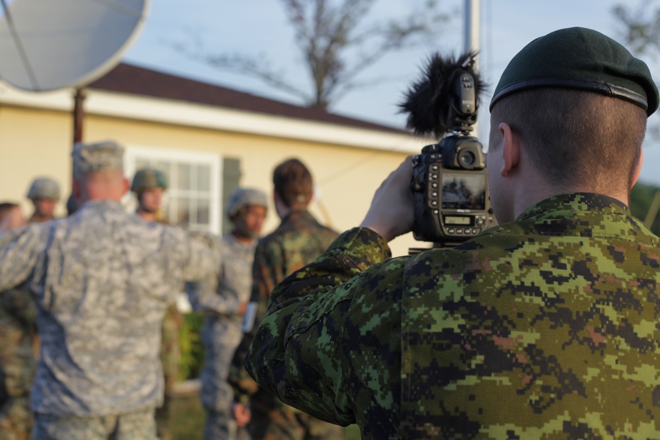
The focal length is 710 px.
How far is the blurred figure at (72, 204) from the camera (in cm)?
617.8
